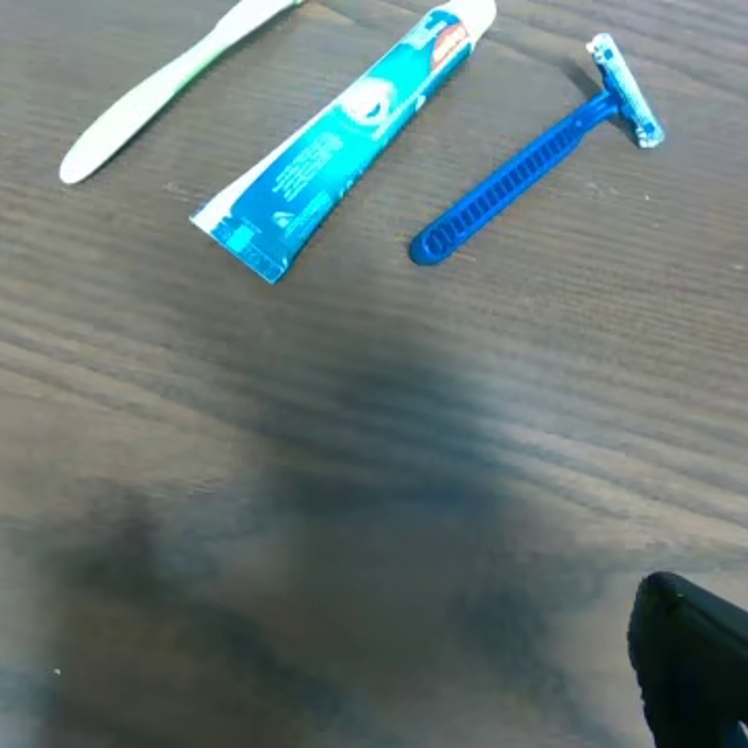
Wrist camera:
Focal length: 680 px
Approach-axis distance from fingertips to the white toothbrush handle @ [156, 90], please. 17.7 cm
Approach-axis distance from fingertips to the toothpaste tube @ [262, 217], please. 13.7 cm
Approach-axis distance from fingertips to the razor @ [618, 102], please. 19.0 cm
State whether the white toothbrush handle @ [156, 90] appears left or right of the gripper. Left
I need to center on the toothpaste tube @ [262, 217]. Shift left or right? Left
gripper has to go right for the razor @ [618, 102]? Yes
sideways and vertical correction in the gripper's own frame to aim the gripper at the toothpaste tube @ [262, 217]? 1.0 cm left / 2.5 cm up
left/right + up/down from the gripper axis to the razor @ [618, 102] 11.6 cm right / 5.4 cm up
